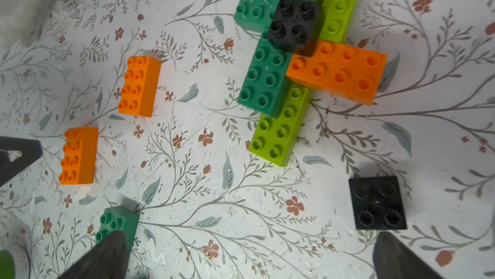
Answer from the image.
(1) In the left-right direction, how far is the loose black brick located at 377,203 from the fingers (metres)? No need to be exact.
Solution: Right 0.09 metres.
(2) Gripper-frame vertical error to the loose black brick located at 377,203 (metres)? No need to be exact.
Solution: Down 0.05 metres.
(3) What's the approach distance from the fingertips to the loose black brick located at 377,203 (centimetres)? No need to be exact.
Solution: About 6 centimetres.
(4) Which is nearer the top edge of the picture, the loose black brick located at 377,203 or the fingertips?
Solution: The loose black brick located at 377,203.
